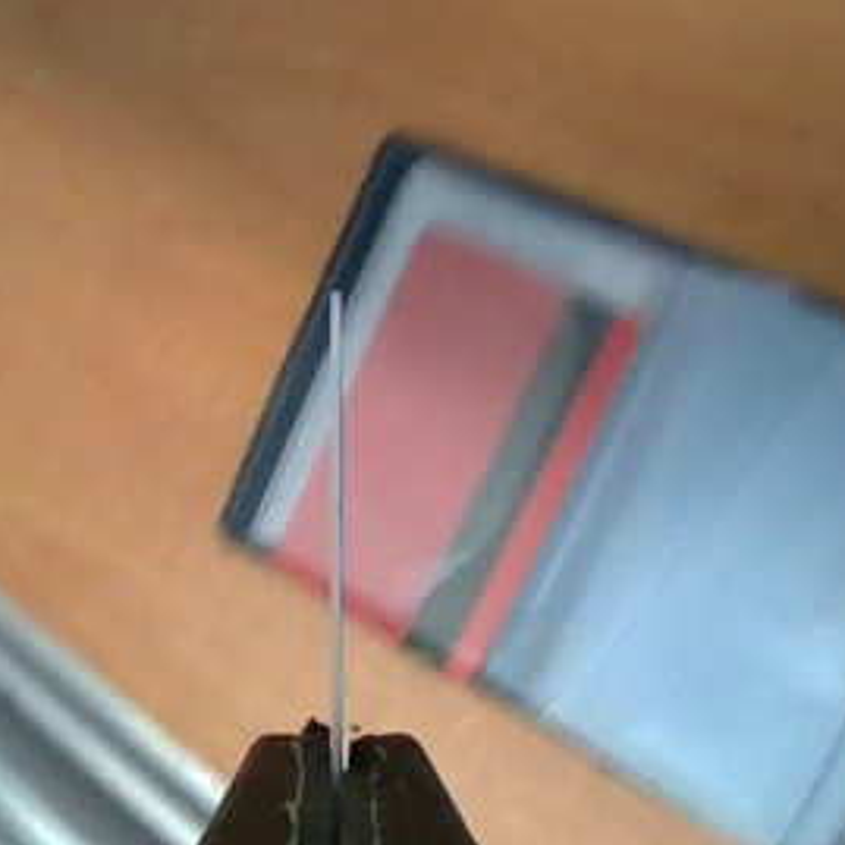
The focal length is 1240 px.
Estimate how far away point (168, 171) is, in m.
0.314
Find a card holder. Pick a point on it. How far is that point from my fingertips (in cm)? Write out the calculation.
Where the fingertips would meet: pixel (335, 799), depth: about 9.5 cm
Card holder: pixel (702, 513), depth: about 23.5 cm
Forward = object depth - fingertip depth = 23.5 - 9.5 = 14.0 cm
Right of the fingertips: about 7.1 cm
Down from the fingertips: about -0.5 cm
Straight-line distance = sqrt(forward^2 + right^2 + down^2) = sqrt(14.0^2 + 7.1^2 + (-0.5)^2) = 15.7 cm
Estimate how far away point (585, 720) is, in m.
0.242
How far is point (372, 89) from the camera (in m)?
0.289
